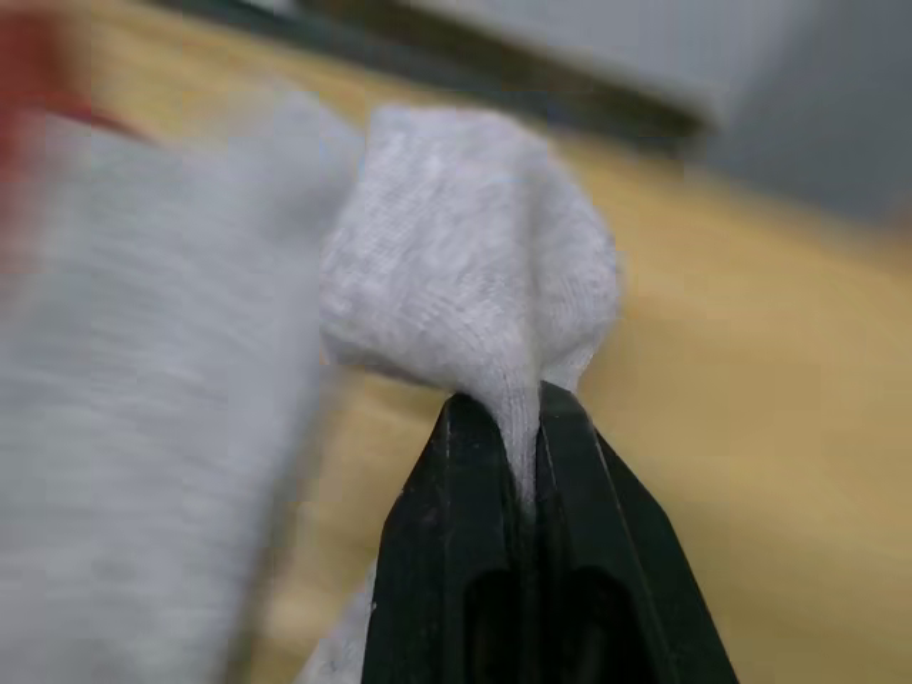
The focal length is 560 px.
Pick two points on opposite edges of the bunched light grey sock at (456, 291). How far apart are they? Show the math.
Actual size ≈ 5.0 cm
Edge pixels: (330, 238), (595, 350)
Size in pixels = √((595 - 330)² + (350 - 238)²) = 288 px
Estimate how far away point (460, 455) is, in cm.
6.9
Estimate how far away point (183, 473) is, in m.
0.107
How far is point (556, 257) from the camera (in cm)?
9.8
